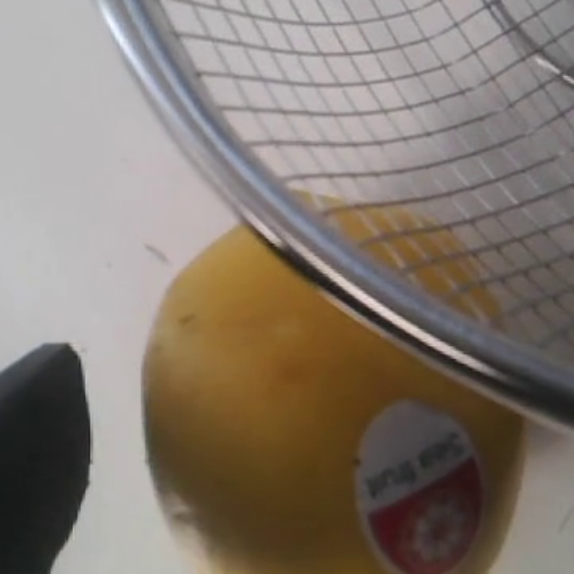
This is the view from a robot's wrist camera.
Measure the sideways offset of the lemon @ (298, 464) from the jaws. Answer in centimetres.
0.7 centimeters to the left
